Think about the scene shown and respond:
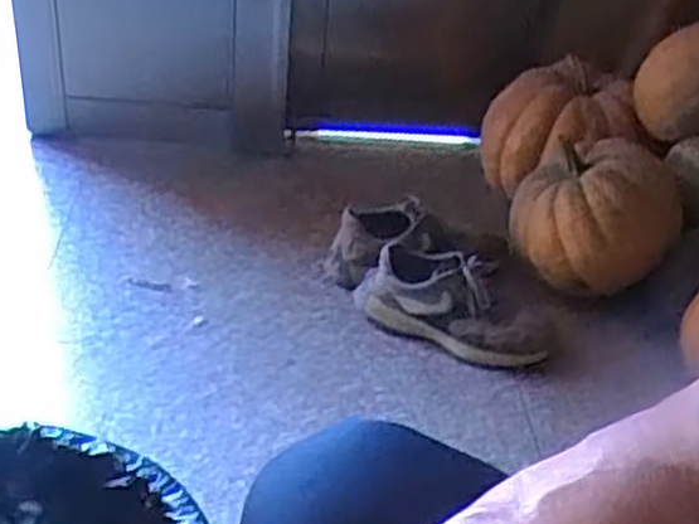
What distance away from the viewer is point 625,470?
0.325 m

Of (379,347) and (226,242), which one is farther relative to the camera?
(226,242)

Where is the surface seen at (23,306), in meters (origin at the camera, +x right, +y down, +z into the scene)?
(-0.480, 0.066, 1.337)

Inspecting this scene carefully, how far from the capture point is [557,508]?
31.5cm

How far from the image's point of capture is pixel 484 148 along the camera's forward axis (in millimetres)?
1366

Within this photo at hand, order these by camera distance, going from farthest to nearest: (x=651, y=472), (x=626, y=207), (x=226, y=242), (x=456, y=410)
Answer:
(x=226, y=242) → (x=626, y=207) → (x=456, y=410) → (x=651, y=472)

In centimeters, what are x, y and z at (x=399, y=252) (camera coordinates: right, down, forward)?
(6.5, -1.2, 116.4)

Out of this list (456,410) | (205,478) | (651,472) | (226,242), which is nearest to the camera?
(651,472)

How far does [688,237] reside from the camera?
121.7cm

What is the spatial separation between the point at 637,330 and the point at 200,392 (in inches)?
22.04

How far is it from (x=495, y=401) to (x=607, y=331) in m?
0.195

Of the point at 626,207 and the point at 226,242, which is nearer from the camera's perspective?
the point at 626,207

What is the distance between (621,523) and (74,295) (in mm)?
967

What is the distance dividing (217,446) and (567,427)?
417 mm

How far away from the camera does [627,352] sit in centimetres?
113.5

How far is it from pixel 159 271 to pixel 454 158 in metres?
0.664

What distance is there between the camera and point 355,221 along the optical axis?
3.963 ft

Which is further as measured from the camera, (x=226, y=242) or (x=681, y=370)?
(x=226, y=242)

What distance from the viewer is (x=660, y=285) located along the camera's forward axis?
1.194m

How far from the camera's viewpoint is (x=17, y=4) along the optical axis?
1413mm

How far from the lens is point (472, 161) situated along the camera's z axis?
1684mm

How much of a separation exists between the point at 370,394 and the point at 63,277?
0.444 meters

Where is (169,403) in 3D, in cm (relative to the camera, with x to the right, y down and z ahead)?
(-20.5, 16.2, 102.7)
